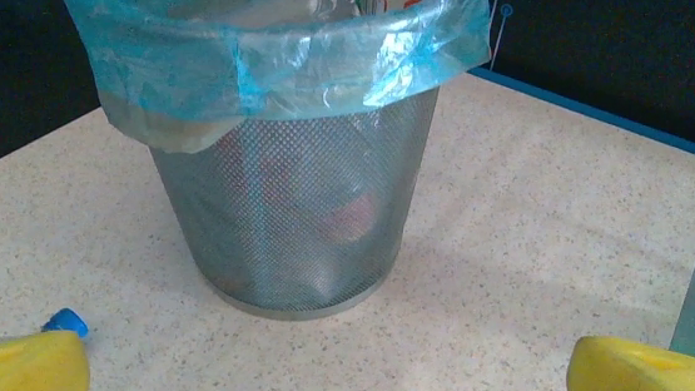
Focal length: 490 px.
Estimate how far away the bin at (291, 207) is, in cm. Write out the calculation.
True size ≈ 20.9 cm
Edge pixels: (148, 145), (487, 22)
Size in the image = √((487 - 148)² + (145 - 22)²) = 361 px
Distance = focal length · true size / size in the image = 490 · 20.9 / 361 = 28.4 cm
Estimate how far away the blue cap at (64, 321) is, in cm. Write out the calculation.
True size ≈ 2.8 cm
Edge pixels: (51, 319), (86, 325)
Size in the image = √((86 - 51)² + (325 - 319)²) = 36 px
Distance = focal length · true size / size in the image = 490 · 2.8 / 36 = 38.1 cm
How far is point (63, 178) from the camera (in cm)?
57.4
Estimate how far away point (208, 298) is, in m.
0.452
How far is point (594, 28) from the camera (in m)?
0.631
